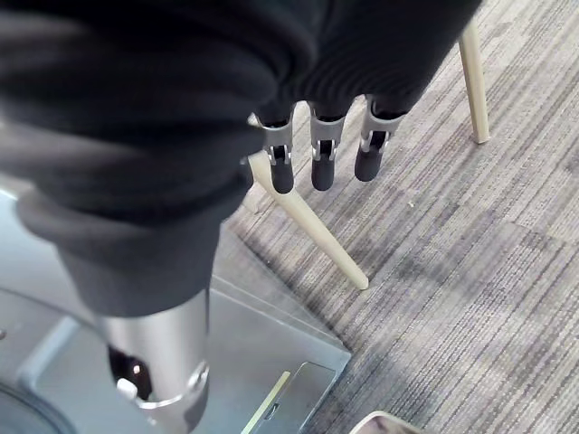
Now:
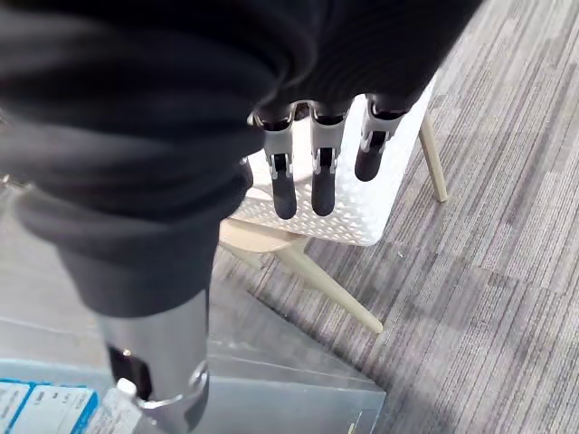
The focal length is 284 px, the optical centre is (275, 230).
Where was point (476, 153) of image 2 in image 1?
[539, 86]
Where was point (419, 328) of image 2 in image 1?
[413, 290]
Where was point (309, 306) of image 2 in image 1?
[294, 255]
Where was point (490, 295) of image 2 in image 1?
[520, 258]
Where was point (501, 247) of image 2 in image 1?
[550, 199]
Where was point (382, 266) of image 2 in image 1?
[386, 216]
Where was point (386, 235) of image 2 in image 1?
[400, 182]
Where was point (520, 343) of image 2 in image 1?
[550, 323]
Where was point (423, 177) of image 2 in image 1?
[463, 116]
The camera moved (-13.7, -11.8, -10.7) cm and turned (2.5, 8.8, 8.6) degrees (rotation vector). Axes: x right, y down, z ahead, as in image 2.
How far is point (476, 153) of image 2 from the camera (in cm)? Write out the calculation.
In image 1: (539, 86)
Lens distortion: small
Corrected for the turn = (539, 86) rotated by (-2.5, -8.8, -8.6) degrees = (444, 86)
Disparity in y = 86 - 153 = -67 px
Pixels from centre = 86 - 230 = -144 px
Depth = (focal length × move down - pixels from centre × move ahead) / disparity = (284 × (-11.8) - (-144) × (-10.7)) / (-67) = (-3351.2 - 1540.8) / (-67) = -4892 / (-67) = 73.0 cm
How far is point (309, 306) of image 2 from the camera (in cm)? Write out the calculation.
In image 1: (294, 255)
Lens distortion: small
Corrected for the turn = (294, 255) rotated by (-2.5, -8.8, -8.6) degrees = (255, 268)
Disparity in x = 255 - 309 = -54 px
Pixels from centre = 255 - 275 = -20 px
Depth = (focal length × move right - pixels from centre × move ahead) / disparity = (284 × (-13.7) - (-20) × (-10.7)) / (-54) = (-3890.8 - 214) / (-54) = -4104.8 / (-54) = 76.0 cm
